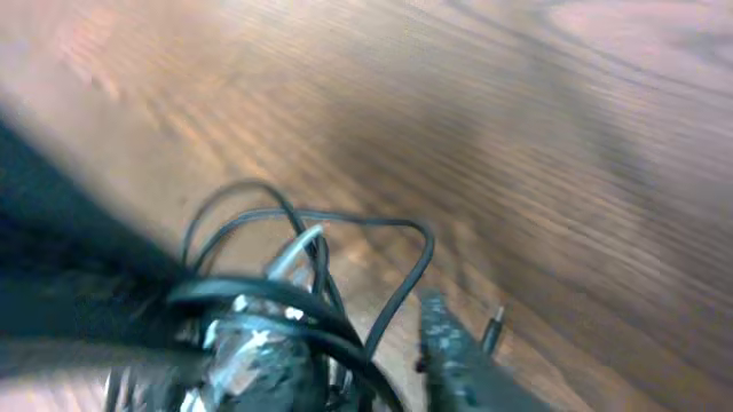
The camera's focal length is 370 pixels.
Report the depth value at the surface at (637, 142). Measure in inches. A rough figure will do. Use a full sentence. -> From the lens, the surface at (637, 142) is about 9 in away.
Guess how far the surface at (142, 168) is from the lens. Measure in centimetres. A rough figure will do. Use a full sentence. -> Along the camera's viewing axis, the surface at (142, 168) is 31 cm out.
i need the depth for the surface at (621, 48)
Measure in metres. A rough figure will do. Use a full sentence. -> The camera is separated from the surface at (621, 48) by 0.26 m.
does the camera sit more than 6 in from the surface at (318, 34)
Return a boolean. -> True
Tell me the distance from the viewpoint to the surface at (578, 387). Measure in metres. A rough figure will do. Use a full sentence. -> The camera is separated from the surface at (578, 387) by 0.18 m.
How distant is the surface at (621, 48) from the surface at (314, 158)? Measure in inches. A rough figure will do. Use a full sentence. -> The segment joining the surface at (314, 158) and the surface at (621, 48) has a length of 9 in.
